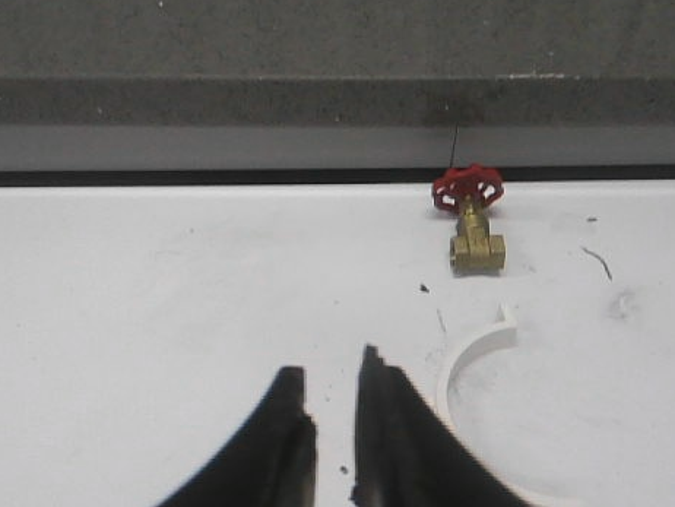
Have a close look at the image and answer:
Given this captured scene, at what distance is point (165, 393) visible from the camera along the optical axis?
1.373 feet

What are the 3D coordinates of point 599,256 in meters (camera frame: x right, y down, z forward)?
(0.183, 0.002, 0.499)

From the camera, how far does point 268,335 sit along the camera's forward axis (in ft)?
1.48

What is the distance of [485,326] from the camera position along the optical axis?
1.457ft

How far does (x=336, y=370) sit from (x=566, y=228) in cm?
20.8

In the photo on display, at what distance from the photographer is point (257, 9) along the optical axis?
1.859ft

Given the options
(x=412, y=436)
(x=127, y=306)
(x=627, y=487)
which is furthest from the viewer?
(x=127, y=306)

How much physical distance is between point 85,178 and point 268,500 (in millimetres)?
525

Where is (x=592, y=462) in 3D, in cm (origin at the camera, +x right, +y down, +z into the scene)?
(13.7, 11.3, 38.7)

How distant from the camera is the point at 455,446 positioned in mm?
96

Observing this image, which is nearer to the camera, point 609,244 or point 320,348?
point 320,348

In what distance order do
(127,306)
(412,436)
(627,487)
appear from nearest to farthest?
1. (412,436)
2. (627,487)
3. (127,306)

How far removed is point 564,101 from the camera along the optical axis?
509 millimetres

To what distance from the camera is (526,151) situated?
0.55 m

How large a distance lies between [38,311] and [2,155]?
0.15 metres

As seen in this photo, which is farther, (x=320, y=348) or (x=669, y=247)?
(x=669, y=247)

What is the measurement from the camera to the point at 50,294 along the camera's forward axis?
1.554ft

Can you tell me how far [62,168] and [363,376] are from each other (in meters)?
0.48

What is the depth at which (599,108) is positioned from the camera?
514 millimetres

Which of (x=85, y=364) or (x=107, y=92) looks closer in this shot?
(x=85, y=364)

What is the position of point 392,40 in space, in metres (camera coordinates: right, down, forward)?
(0.040, -0.157, 0.529)

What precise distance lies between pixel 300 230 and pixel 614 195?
0.791 ft

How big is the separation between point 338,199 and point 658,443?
0.894 feet
